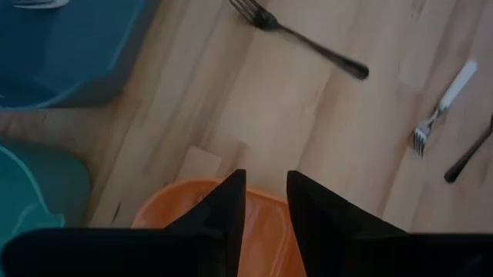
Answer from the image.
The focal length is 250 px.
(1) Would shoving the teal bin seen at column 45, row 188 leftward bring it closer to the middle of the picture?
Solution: No.
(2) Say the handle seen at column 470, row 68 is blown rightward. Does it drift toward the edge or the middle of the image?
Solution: The edge.
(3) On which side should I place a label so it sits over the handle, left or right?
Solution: Right.
